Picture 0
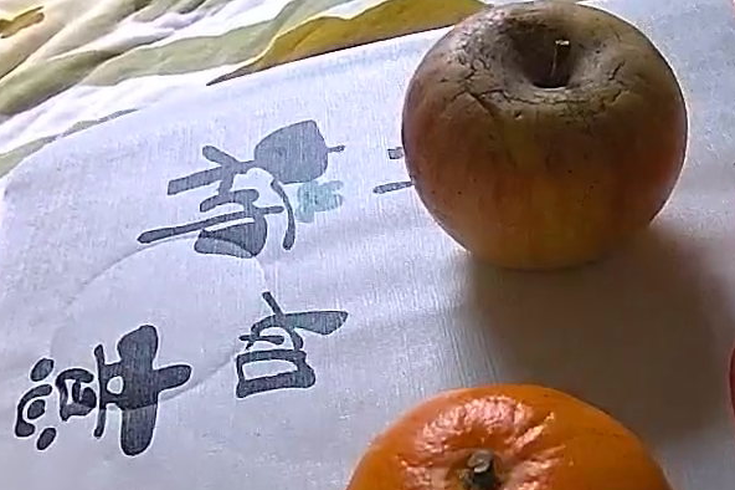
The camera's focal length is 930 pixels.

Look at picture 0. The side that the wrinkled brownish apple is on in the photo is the right.
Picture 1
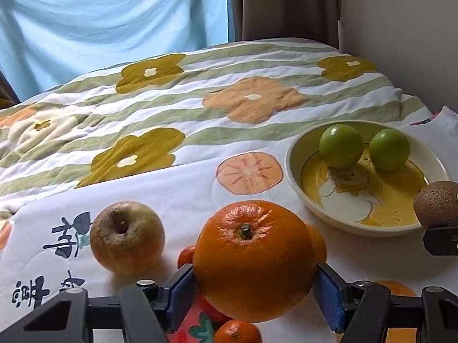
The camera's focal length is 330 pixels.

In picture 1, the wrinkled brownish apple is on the left.
